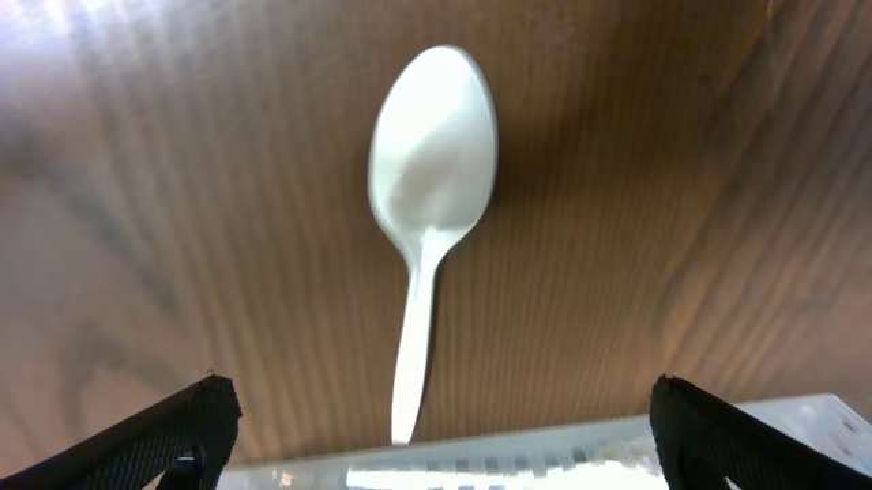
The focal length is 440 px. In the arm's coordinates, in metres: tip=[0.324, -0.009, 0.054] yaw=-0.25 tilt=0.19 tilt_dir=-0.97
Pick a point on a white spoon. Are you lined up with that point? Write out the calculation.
White spoon: at (433, 138)
Going straight down, the gripper lands at: (408, 241)
Offset right in the picture ≈ 0.009 m
Offset up in the picture ≈ 0.035 m
Picture right, in the arm's axes = (cos(yaw), sin(yaw)) = (cos(-0.25), sin(-0.25)) = (0.969, -0.247)
Picture up, in the arm's axes = (-sin(yaw), cos(yaw)) = (0.247, 0.969)
Move = offset right * picture right + offset up * picture up = 0.009 * (0.969, -0.247) + 0.035 * (0.247, 0.969) = (0.017, 0.032) m
Target = tip + move = (0.324, -0.009) + (0.017, 0.032) = (0.341, 0.023) m
Length of the move = sqrt(0.017^2 + 0.032^2) = 0.036 m
Lined up (within 0.02 m)? 0.036 >= 0.02, so no
